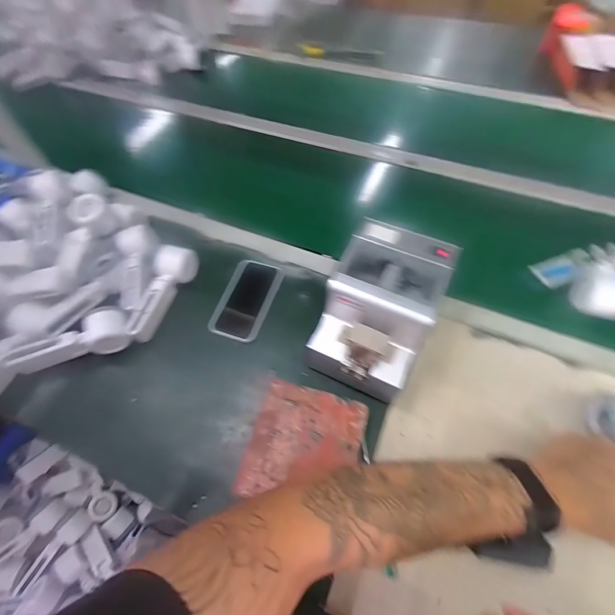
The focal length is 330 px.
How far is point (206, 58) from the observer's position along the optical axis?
919 millimetres

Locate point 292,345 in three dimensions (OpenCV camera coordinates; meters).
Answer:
(-0.027, 0.066, 0.559)

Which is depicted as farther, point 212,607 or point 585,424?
point 585,424

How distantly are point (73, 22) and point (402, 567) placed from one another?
1.386 metres

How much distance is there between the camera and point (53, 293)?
0.476 metres

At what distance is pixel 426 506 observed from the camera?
26.1 centimetres

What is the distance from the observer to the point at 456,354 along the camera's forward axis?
1.580 feet

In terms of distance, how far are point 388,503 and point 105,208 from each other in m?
0.568

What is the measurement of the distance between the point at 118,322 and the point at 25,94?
66.0 centimetres

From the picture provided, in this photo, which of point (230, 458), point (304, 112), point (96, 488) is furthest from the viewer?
point (304, 112)

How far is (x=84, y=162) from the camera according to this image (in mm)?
877

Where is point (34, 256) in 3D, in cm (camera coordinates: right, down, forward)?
(-40.9, -7.6, 47.3)

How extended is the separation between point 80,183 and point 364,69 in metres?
0.999

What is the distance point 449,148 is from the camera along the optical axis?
141.2 centimetres

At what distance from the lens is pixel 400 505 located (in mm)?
255

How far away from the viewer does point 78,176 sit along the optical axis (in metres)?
0.571

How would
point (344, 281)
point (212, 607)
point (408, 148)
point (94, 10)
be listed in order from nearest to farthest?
1. point (212, 607)
2. point (344, 281)
3. point (94, 10)
4. point (408, 148)

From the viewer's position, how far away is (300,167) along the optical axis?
0.739 meters

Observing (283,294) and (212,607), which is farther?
(283,294)

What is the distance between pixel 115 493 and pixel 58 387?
0.415m

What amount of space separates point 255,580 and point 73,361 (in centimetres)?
42.5

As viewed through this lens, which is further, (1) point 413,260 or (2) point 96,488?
(2) point 96,488

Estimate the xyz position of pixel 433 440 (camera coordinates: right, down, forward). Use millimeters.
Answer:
(161, 171, 424)
